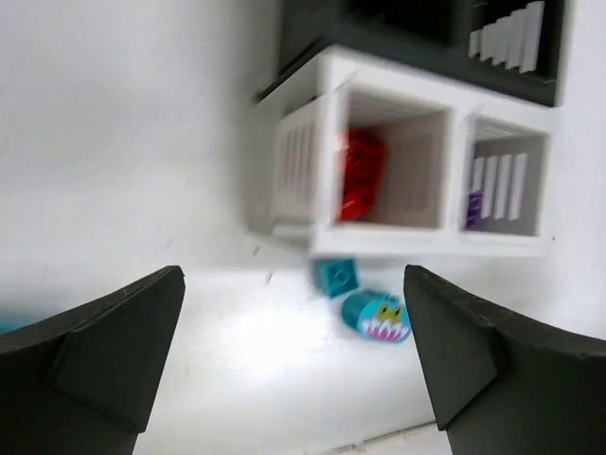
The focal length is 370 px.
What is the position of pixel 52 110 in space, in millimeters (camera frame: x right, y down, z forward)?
(-173, -83, 250)

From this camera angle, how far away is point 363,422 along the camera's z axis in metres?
0.379

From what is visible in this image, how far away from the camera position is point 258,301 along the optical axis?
1.057 ft

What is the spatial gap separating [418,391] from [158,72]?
15.68 inches

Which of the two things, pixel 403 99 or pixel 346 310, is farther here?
pixel 346 310

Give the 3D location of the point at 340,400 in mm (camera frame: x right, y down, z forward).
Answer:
(34, 166, 365)

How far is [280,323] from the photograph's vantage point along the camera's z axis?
1.091ft

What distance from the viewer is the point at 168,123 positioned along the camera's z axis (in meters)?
0.280

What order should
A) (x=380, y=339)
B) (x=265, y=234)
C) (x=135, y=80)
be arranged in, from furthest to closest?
(x=380, y=339) → (x=265, y=234) → (x=135, y=80)

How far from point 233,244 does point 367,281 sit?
13.9 centimetres

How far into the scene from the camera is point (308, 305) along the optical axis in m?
0.342

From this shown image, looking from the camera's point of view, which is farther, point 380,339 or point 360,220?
point 380,339

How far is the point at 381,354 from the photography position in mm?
380

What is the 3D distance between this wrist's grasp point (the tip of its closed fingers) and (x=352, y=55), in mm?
122

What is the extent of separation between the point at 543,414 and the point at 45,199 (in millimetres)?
297

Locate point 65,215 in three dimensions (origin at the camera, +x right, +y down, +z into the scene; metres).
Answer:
(-0.170, -0.012, 0.259)

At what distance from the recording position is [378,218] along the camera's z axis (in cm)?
29.0

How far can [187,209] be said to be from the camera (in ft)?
0.957

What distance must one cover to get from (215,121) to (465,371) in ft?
0.855

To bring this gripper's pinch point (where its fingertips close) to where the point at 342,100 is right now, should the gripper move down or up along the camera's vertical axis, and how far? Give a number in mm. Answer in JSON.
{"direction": "up", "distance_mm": 85}

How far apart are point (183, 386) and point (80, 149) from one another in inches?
7.84

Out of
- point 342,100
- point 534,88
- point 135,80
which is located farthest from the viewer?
point 135,80

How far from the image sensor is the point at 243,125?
0.993 ft

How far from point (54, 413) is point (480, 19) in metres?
0.372

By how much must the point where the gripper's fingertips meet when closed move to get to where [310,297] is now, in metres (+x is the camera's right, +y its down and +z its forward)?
(0.010, 0.043, 0.192)

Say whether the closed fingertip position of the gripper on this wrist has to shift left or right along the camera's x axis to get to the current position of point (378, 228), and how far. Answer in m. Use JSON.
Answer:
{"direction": "right", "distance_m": 0.047}

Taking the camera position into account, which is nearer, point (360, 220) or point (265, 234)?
point (360, 220)
